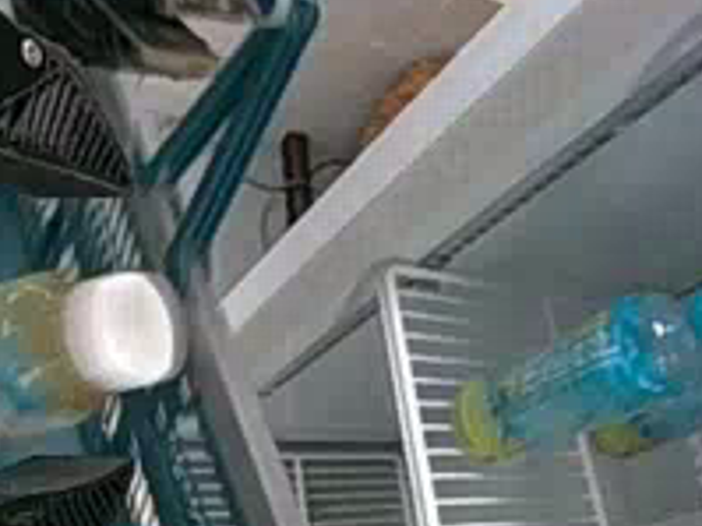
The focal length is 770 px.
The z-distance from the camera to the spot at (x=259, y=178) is 162 centimetres.
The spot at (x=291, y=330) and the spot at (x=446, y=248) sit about 17 centimetres from each other.
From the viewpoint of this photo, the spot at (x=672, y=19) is 38 centimetres away.
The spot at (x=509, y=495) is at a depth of 55 centimetres.
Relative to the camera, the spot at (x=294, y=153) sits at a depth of 163 centimetres.
